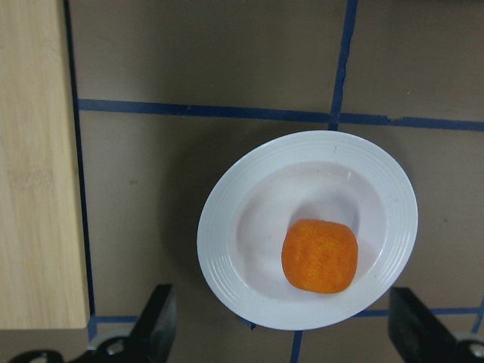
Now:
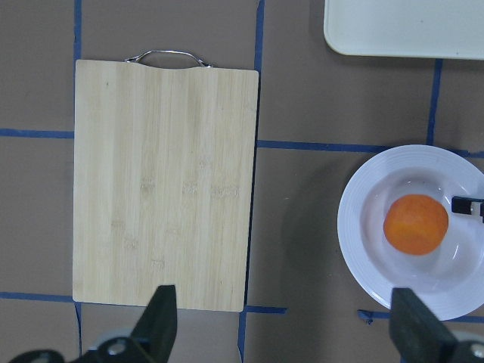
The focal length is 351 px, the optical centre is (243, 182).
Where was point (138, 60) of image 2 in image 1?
out of view
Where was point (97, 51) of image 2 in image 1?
out of view
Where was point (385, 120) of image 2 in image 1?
[273, 70]
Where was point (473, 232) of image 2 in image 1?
[381, 224]
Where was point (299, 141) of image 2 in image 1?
[143, 100]
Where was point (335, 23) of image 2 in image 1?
out of view
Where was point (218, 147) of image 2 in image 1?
[8, 111]
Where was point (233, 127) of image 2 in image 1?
[27, 79]
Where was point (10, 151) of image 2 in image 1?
out of view
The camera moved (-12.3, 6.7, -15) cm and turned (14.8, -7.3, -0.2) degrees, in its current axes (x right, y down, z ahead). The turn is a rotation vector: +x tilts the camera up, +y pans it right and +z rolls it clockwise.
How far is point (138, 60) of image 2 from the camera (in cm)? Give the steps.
Match in image 1: out of view, so can't triangulate
Depth by eye ≈ 46.5 cm
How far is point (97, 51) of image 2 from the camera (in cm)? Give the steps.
Match in image 1: out of view, so can't triangulate
Depth by eye ≈ 46.5 cm
